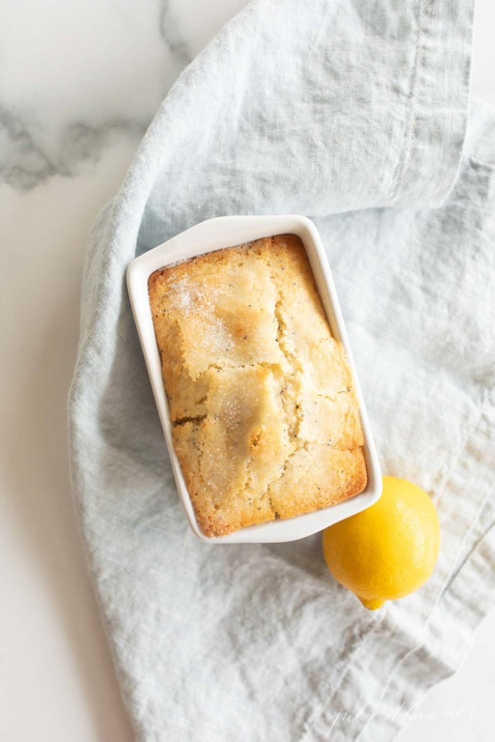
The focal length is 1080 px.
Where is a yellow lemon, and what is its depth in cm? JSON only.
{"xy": [385, 545], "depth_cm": 56.2}
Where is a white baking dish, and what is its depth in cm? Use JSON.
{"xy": [334, 315], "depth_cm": 54.3}
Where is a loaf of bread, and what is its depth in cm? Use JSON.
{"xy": [255, 386], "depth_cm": 52.7}
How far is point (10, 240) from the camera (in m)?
0.60
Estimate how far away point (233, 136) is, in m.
0.56
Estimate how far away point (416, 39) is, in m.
0.57
